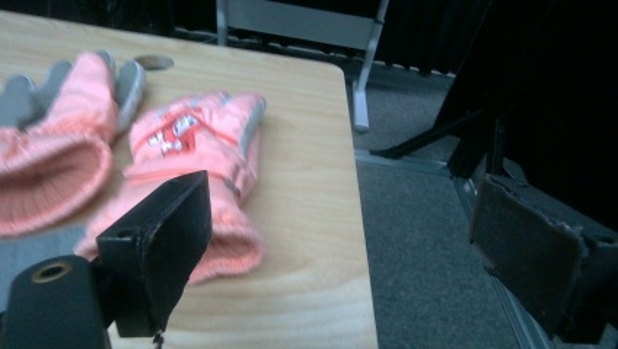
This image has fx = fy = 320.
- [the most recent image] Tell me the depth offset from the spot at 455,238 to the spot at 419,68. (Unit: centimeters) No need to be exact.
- ~104 centimetres
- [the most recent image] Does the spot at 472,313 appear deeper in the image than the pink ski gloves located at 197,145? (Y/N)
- Y
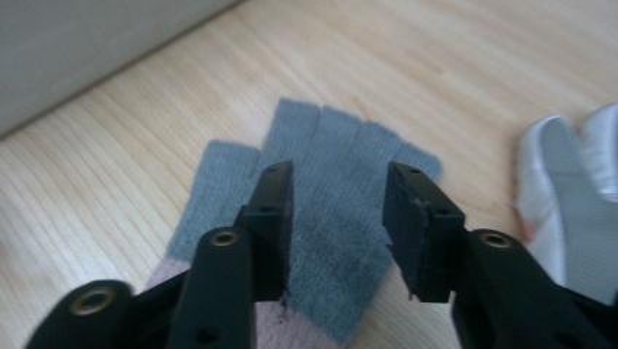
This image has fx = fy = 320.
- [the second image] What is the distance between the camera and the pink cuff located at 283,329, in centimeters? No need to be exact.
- ~12 centimetres
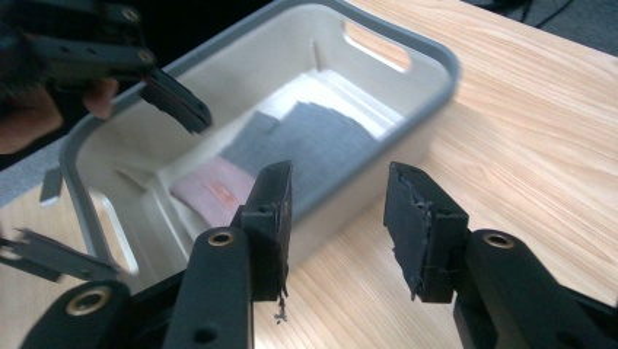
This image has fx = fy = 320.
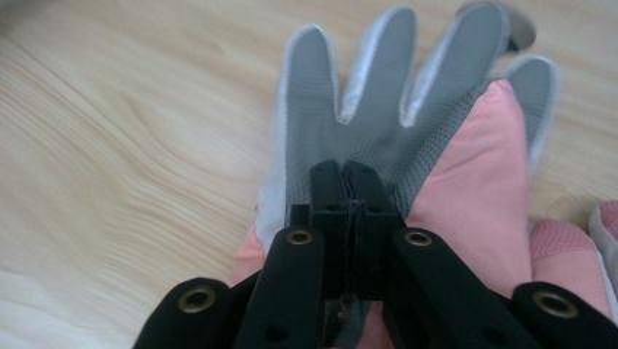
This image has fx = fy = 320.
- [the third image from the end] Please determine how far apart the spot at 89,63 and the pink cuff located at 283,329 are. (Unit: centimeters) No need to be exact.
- ~18 centimetres
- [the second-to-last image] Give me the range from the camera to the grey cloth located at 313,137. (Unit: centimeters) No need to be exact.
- ~29 centimetres
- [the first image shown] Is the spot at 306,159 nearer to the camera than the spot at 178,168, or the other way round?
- The spot at 178,168
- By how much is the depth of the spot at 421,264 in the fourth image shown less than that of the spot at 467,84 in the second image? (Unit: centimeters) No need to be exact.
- 14 centimetres
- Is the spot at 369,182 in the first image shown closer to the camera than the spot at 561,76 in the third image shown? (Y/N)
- N
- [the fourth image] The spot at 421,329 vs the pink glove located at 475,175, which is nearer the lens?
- The spot at 421,329
